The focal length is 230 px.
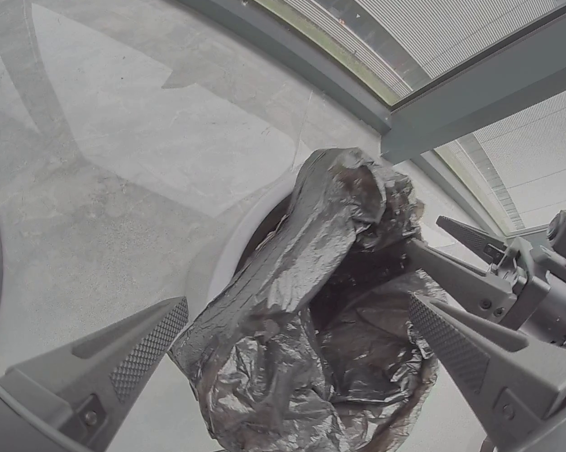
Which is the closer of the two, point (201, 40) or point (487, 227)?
point (201, 40)

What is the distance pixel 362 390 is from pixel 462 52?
0.723m

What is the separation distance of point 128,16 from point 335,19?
47.4 centimetres

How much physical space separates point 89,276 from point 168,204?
0.149 metres

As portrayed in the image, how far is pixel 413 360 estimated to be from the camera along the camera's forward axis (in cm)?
19.3

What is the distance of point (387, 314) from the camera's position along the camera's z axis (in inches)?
9.33

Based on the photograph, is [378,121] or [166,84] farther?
[378,121]

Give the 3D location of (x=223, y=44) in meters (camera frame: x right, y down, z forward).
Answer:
(-0.137, -0.384, 0.403)

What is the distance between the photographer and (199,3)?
0.354 m

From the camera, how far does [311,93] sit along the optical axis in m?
0.515

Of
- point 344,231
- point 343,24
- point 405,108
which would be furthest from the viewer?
point 405,108

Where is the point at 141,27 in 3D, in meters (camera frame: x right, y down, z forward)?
(-0.288, -0.370, 0.312)

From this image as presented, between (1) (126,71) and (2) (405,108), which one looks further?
(2) (405,108)

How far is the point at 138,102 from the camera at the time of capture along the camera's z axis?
0.312 m

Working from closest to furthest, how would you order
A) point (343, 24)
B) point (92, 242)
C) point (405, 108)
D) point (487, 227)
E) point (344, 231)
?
point (344, 231)
point (92, 242)
point (343, 24)
point (405, 108)
point (487, 227)

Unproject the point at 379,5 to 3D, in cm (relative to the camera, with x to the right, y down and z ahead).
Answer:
(22.6, -51.1, 37.0)

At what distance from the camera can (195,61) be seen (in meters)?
0.368

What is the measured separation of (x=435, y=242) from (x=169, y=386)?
0.843 meters

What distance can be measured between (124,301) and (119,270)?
0.042m

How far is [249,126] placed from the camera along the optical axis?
41.7 centimetres

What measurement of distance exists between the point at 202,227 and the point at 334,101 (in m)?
0.469

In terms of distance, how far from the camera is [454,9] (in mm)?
298

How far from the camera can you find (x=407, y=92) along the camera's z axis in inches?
22.07
